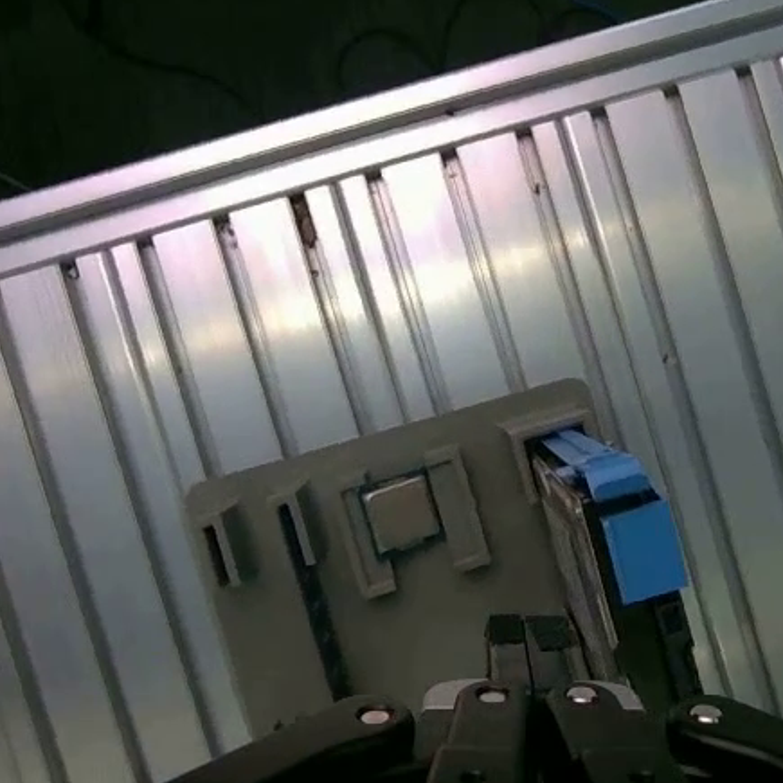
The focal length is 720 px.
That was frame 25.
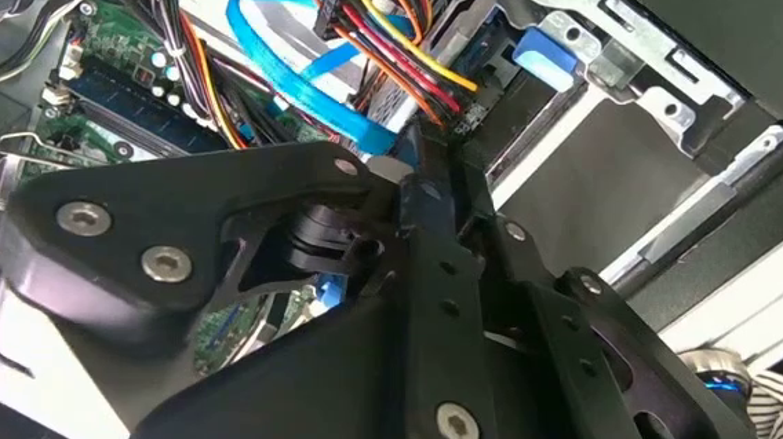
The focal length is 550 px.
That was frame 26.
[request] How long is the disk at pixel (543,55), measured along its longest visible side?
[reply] 0.7 inches
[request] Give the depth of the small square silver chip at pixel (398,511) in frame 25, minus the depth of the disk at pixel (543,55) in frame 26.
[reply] 8.1 inches
